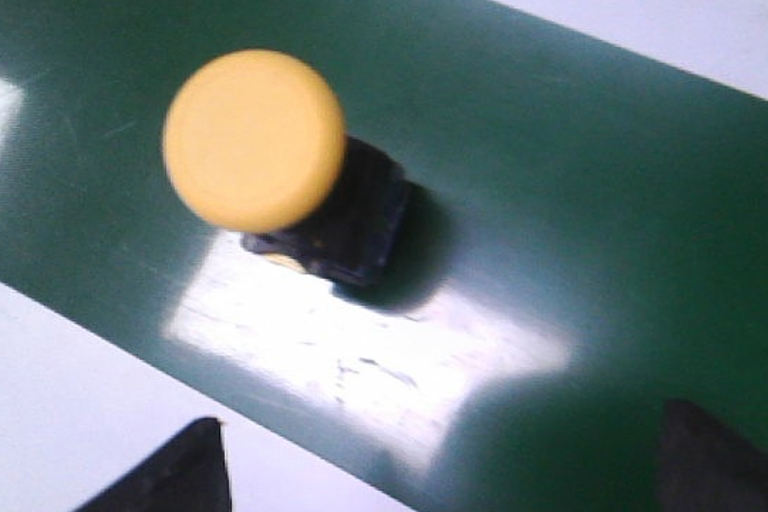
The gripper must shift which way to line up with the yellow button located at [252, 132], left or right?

Left

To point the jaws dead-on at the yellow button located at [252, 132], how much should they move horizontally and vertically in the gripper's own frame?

Left 0.038 meters; up 0.049 meters

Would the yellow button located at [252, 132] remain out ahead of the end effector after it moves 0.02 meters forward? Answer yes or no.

Yes

